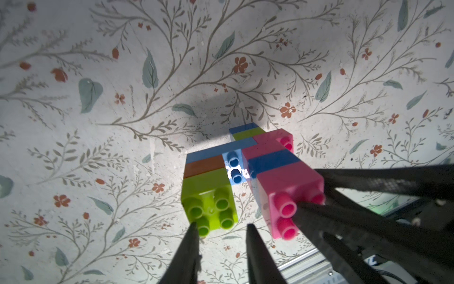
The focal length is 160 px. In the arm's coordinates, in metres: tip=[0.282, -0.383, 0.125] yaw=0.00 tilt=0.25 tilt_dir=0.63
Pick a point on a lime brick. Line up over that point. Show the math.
Lime brick: at (207, 194)
Spot straight below the gripper: (225, 222)
Gap right in the image: about -0.010 m
Gap up in the image: about 0.019 m
Image right, in the arm's axes = (cos(yaw), sin(yaw)) = (cos(0.00), sin(0.00)) = (1.000, 0.000)
Image up, in the arm's axes = (-sin(yaw), cos(yaw)) = (0.000, 1.000)
Move = gap right * image right + gap up * image up = -0.010 * (1.000, 0.000) + 0.019 * (0.000, 1.000) = (-0.010, 0.019) m
Target = tip + move = (0.282, -0.383) + (-0.010, 0.019) = (0.272, -0.364) m
Distance to move = sqrt((-0.010)^2 + 0.019^2) = 0.021 m
Lined up to begin with (within 0.02 m)? 0.021 >= 0.02, so no
